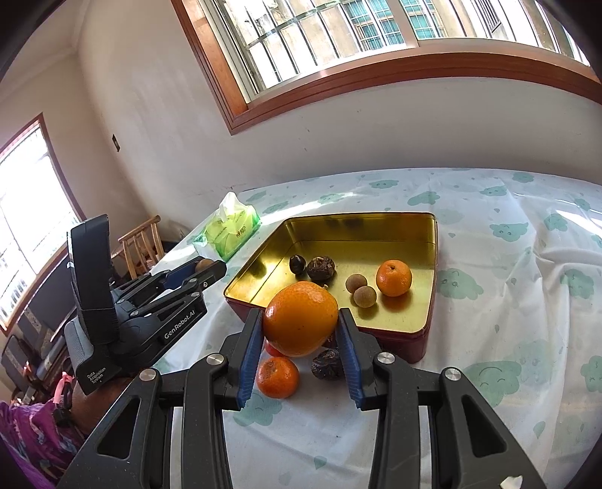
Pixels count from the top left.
Depth reading at point (473, 110)?
(A) 214 millimetres
(B) 366 millimetres
Answer: (B) 366 millimetres
Camera-to-point (363, 87) range?
(A) 187 millimetres
(B) 493 millimetres
(C) 304 millimetres
Answer: (B) 493 millimetres
distance point (233, 99) and point (337, 369)
(A) 996 millimetres
(B) 2011 millimetres
Answer: (A) 996 millimetres
Need to know the nearer one: point (192, 192) or point (337, 369).
(A) point (192, 192)
(B) point (337, 369)
Answer: (B) point (337, 369)
Estimate how far from the lens point (233, 99) is.
(A) 5712 millimetres
(B) 1498 millimetres
(C) 767 millimetres
(D) 2925 millimetres
Answer: (C) 767 millimetres
